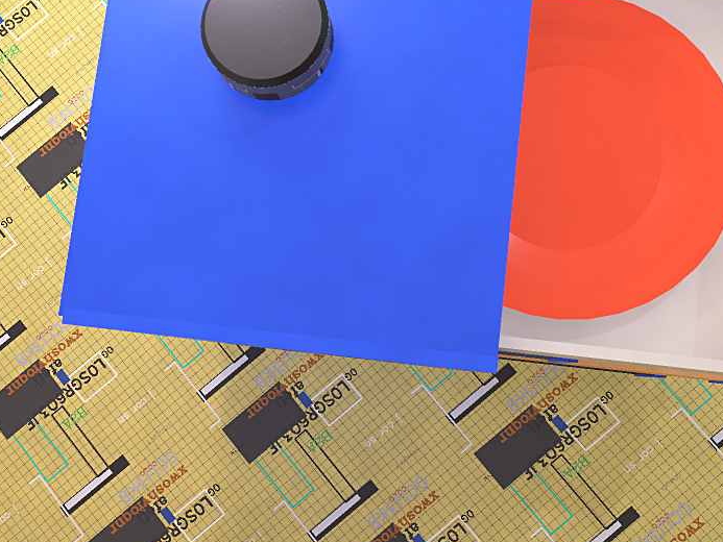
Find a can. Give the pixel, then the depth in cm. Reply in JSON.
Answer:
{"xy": [267, 31], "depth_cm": 53.8}

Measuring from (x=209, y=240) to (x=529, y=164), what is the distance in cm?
25.7

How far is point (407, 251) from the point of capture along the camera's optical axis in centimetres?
54.8

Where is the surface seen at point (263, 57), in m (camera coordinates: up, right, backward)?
(0.138, -0.063, -0.536)

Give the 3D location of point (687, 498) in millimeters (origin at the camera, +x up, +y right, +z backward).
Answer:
(-256, 365, -921)

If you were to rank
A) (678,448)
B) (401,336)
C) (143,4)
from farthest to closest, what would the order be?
(678,448) → (143,4) → (401,336)

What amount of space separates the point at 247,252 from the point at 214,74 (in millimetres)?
128

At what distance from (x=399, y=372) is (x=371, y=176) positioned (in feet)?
1.480

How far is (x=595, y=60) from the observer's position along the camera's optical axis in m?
0.649

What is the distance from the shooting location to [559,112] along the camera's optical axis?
0.649 meters

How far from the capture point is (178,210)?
0.566m

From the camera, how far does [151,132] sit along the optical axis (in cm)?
57.4

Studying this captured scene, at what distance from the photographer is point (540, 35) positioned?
0.650 meters

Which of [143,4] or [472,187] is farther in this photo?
[143,4]

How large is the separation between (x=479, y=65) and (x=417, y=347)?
19.5cm

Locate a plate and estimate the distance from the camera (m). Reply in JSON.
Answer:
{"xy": [615, 159], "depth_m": 0.641}

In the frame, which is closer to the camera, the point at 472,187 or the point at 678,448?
the point at 472,187

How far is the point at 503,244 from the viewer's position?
0.543 meters

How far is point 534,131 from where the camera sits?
2.129 feet
